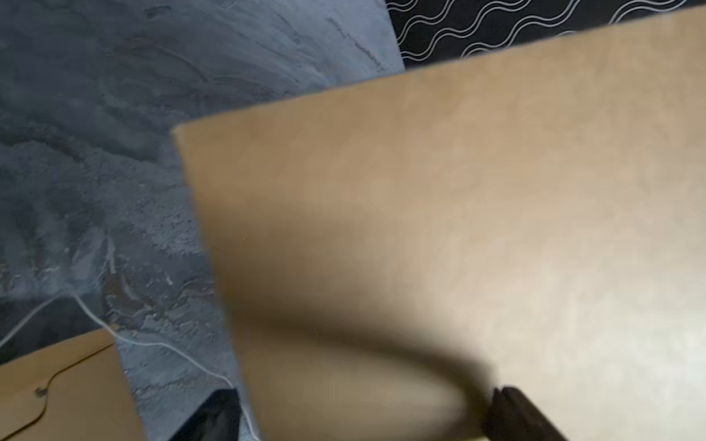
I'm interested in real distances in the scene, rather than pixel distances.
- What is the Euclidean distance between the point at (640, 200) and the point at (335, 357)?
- around 8.7 cm
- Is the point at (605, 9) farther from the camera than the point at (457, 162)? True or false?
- true
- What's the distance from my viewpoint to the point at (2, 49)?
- around 17.8 cm
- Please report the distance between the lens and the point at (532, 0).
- around 52.2 cm
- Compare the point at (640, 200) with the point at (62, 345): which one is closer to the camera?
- the point at (640, 200)
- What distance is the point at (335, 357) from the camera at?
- around 8.7 cm
